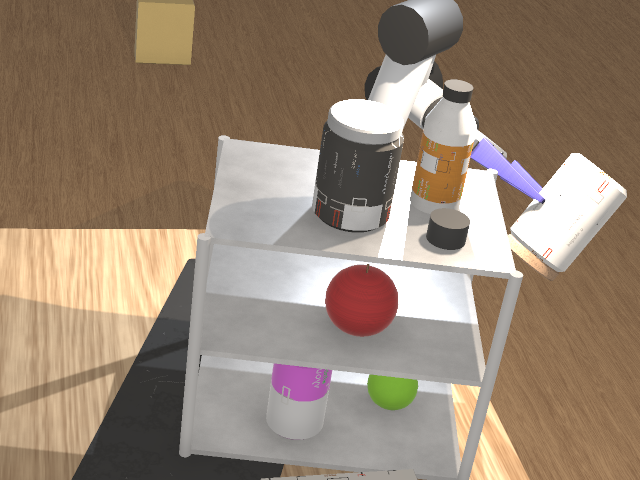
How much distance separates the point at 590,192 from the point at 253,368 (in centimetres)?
46.6

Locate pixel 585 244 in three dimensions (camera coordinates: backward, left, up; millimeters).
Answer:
(-1423, -331, -6)

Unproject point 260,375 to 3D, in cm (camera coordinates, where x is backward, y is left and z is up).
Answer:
(-139.9, 7.3, -16.6)

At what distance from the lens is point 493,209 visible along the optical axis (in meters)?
1.252

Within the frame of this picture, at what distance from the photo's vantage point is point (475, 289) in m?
2.838

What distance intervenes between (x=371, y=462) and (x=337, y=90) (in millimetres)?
2582

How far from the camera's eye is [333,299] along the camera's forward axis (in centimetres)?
122.5

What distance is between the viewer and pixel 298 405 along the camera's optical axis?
127.3cm

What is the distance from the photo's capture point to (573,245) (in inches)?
55.46

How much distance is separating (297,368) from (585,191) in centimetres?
42.7

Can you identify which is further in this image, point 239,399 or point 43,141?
point 43,141

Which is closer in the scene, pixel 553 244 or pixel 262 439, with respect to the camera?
pixel 262 439

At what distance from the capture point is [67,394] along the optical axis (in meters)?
1.335

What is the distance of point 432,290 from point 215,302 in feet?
0.862

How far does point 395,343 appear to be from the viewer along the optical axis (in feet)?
4.114

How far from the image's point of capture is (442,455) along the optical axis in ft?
4.320

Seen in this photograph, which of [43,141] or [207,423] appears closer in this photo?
[207,423]
